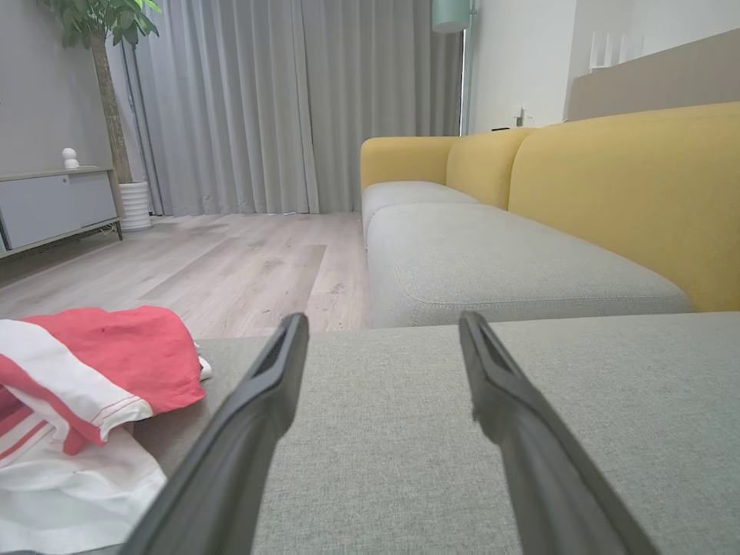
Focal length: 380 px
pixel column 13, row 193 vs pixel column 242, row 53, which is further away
The farther one is pixel column 242, row 53.
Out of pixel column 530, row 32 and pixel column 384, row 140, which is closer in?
Closer: pixel column 530, row 32
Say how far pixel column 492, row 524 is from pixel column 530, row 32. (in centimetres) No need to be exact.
roughly 255 cm
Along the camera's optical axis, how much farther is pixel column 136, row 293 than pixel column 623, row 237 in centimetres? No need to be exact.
76 cm, approximately.
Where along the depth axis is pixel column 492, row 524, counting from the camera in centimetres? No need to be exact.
That's 20 cm.
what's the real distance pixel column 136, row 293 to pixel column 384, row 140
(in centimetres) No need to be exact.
approx 198 cm
